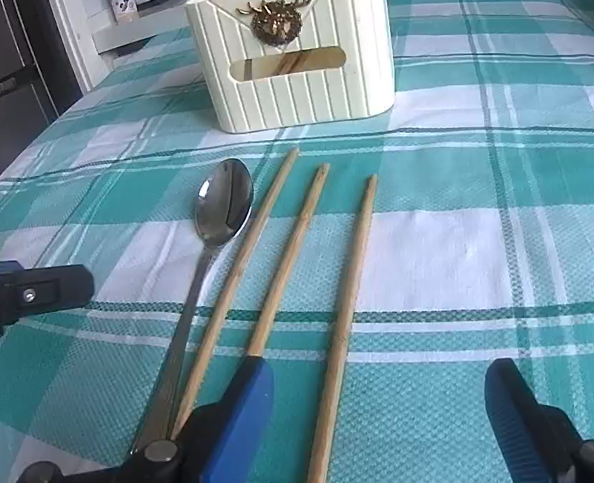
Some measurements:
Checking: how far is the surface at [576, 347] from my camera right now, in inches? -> ~6.4 inches
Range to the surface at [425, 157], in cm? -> ~29.4 centimeters
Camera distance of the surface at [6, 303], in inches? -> ~5.1 inches
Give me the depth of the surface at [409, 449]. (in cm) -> ~15.4 centimeters
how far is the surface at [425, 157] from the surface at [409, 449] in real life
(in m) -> ~0.203 meters
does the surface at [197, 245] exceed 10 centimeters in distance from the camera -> Yes
